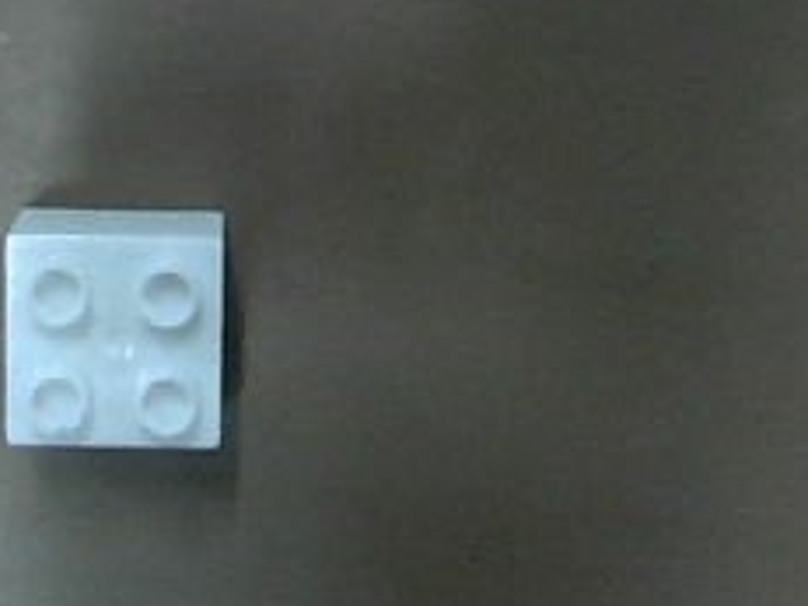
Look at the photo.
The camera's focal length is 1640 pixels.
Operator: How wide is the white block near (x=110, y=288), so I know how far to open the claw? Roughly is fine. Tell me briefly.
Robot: The white block near (x=110, y=288) measures 3 centimetres across.
